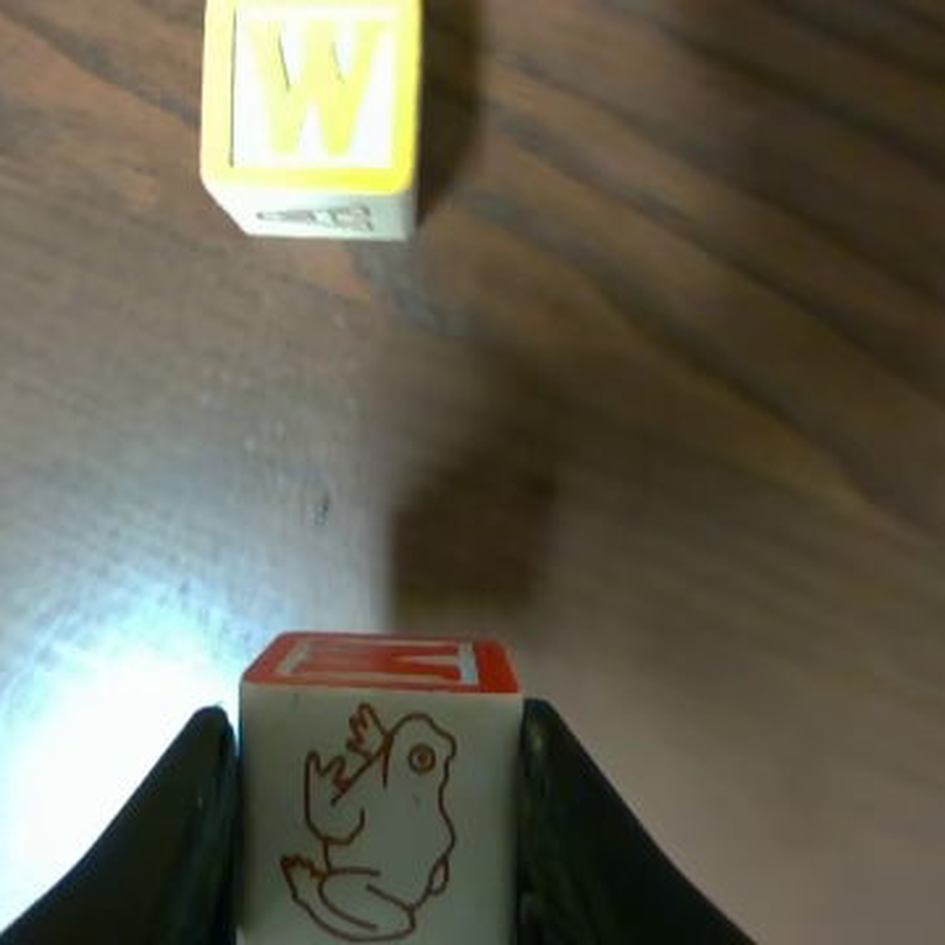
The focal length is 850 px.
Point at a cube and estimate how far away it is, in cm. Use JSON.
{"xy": [379, 712], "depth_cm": 8.4}
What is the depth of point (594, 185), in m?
0.146
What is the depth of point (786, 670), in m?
0.148
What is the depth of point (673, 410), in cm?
14.7
